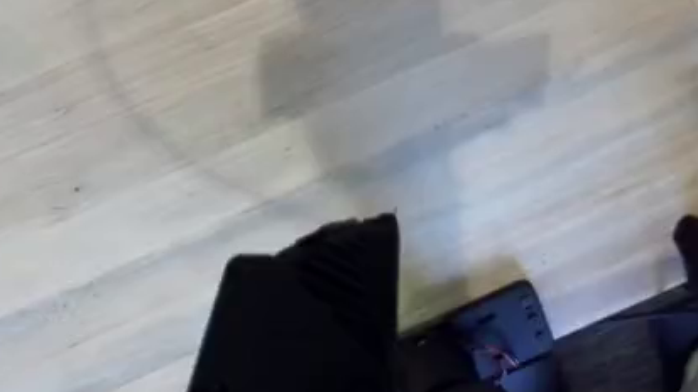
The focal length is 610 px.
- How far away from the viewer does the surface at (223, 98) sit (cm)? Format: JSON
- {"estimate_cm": 42}
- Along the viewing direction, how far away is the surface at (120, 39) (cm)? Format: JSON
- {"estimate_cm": 40}
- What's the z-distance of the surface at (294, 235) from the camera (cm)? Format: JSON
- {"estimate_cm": 46}
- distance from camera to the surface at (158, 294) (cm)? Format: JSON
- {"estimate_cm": 47}
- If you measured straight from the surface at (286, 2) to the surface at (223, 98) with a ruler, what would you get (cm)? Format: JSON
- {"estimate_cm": 8}
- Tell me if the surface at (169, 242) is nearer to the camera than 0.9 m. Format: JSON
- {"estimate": true}
